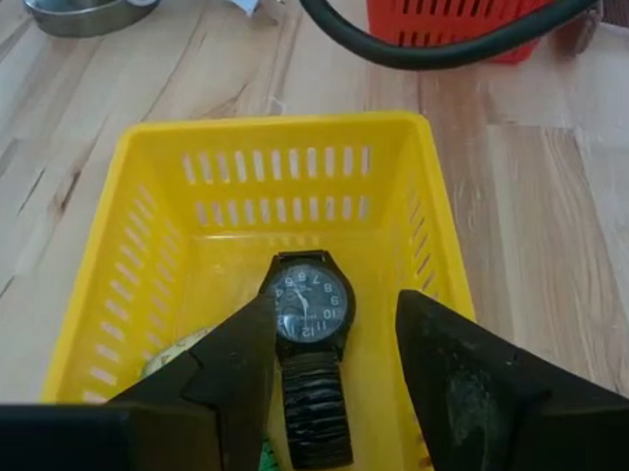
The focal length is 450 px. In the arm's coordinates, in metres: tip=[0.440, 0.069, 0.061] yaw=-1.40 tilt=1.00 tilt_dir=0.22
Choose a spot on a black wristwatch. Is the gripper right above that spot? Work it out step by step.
Black wristwatch: at (311, 348)
Spot straight below the gripper: (343, 379)
Error right in the image ≈ -0.011 m
Error up in the image ≈ 0.013 m
Image right, in the arm's axes = (cos(yaw), sin(yaw)) = (cos(-1.40), sin(-1.40)) = (0.170, -0.985)
Image up, in the arm's axes = (-sin(yaw), cos(yaw)) = (0.985, 0.170)
Move = error right × image right + error up × image up = -0.011 × (0.170, -0.985) + 0.013 × (0.985, 0.170) = (0.011, 0.013) m
New position = tip + move = (0.440, 0.069) + (0.011, 0.013) = (0.451, 0.082) m
Length of the move = √(0.011² + 0.013²) = 0.017 m
Lined up (within 0.02 m)? 0.017 < 0.02, so yes
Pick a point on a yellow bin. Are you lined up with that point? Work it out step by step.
Yellow bin: at (270, 147)
Spot straight below the gripper: (343, 379)
Error right in the image ≈ -0.023 m
Error up in the image ≈ 0.081 m
Image right, in the arm's axes = (cos(yaw), sin(yaw)) = (cos(-1.40), sin(-1.40)) = (0.170, -0.985)
Image up, in the arm's axes = (-sin(yaw), cos(yaw)) = (0.985, 0.170)
Move = error right × image right + error up × image up = -0.023 × (0.170, -0.985) + 0.081 × (0.985, 0.170) = (0.076, 0.036) m
New position = tip + move = (0.440, 0.069) + (0.076, 0.036) = (0.516, 0.105) m
Length of the move = √(0.076² + 0.036²) = 0.084 m
Lined up (within 0.02 m)? 0.084 ≥ 0.02, so no
